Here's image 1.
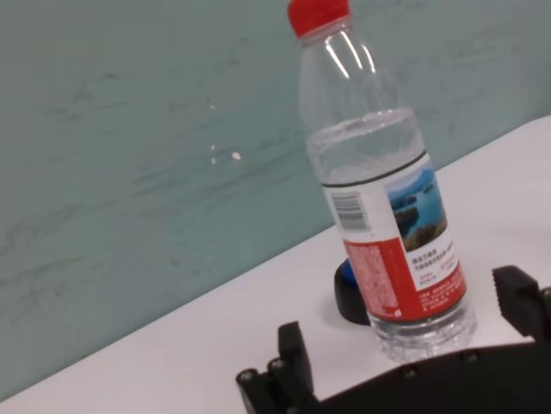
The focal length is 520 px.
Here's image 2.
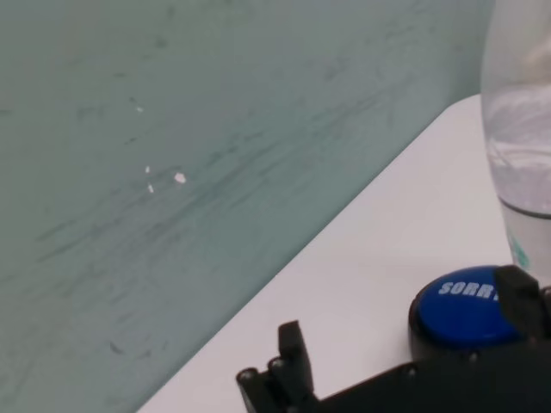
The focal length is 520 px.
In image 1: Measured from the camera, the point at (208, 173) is 55 cm away.
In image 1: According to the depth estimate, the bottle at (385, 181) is 28 cm from the camera.
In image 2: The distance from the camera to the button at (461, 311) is 28 cm.
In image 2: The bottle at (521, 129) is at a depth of 17 cm.
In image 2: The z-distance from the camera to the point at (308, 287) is 43 cm.
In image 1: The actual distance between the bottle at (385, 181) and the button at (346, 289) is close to 14 cm.
